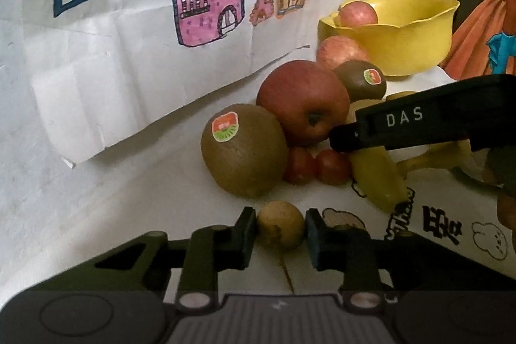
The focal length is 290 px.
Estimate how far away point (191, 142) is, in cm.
22.5
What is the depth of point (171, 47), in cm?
17.1
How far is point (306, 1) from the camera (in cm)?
33.5
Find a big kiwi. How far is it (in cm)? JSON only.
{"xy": [244, 149], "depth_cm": 17.3}
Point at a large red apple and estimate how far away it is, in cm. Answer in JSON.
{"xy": [303, 102], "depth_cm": 20.7}
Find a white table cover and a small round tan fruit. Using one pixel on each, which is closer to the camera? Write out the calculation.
White table cover: pixel (129, 219), depth ≈ 15.6 cm
Small round tan fruit: pixel (280, 225), depth ≈ 13.2 cm
Comparison: 13.2 < 15.6
Closer: small round tan fruit
